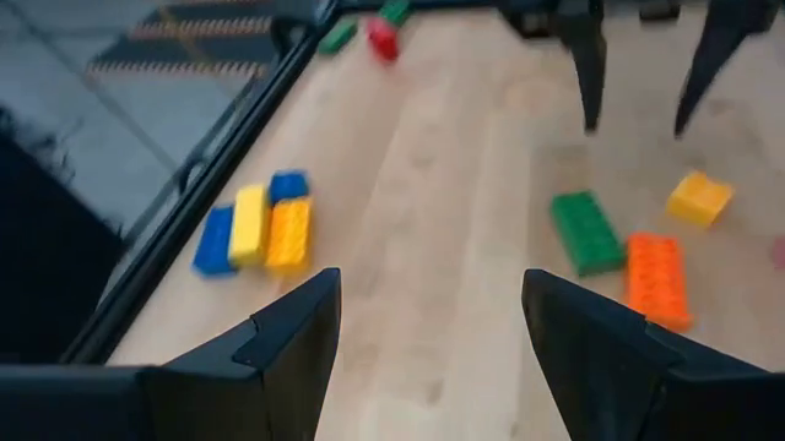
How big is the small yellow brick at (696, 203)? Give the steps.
Actual size ≈ 3.6 cm
Edges: (689, 220), (708, 178)
Size in the image = √((708 − 689)² + (220 − 178)²) = 46 px
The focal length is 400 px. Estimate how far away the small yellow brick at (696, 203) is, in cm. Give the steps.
Distance = focal length × actual size ÷ size in the image = 400 × 3.6 ÷ 46 = 31.3 cm
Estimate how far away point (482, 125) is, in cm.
40.6
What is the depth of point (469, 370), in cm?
25.7
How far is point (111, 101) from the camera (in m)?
2.37
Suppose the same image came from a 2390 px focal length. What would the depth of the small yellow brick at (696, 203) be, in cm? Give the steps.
Distance = focal length × actual size ÷ size in the image = 2390 × 3.6 ÷ 46 = 187.0 cm
